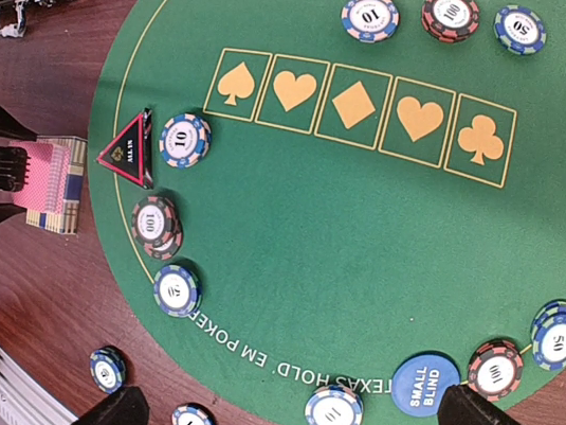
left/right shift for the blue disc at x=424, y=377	right 0.09 m
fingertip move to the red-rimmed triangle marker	left 0.14 m, up 0.03 m, forward 0.21 m
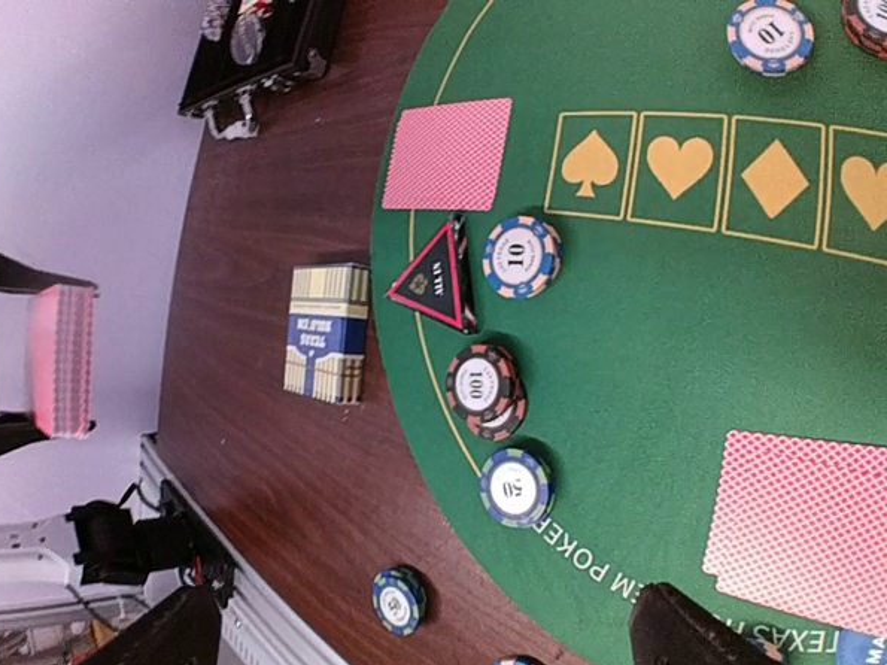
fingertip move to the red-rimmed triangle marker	right 0.01 m, up 0.01 m, forward 0.21 m
